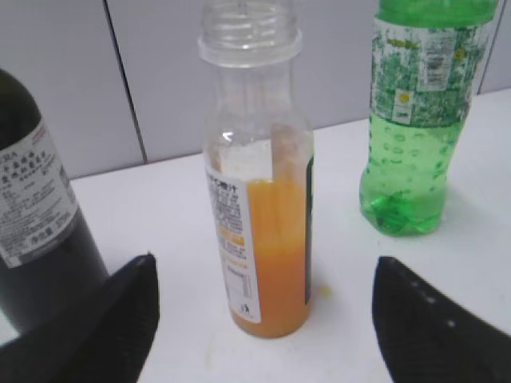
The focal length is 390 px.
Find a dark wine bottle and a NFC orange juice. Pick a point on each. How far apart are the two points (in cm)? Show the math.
Dark wine bottle: at (36, 230), depth: about 18.5 cm
NFC orange juice: at (260, 200), depth: about 17.2 cm
Difference across the image: about 10.6 cm
Depth difference = 18.5 - 17.2 = 1.3 cm
Total distance = sqrt(difference across the image^2 + depth difference^2) = sqrt(10.6^2 + 1.3^2) = 10.7 cm
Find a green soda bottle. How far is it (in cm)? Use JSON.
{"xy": [419, 119], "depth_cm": 23.4}
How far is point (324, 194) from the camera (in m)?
0.34
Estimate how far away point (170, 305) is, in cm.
25.2
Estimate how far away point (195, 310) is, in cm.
24.8
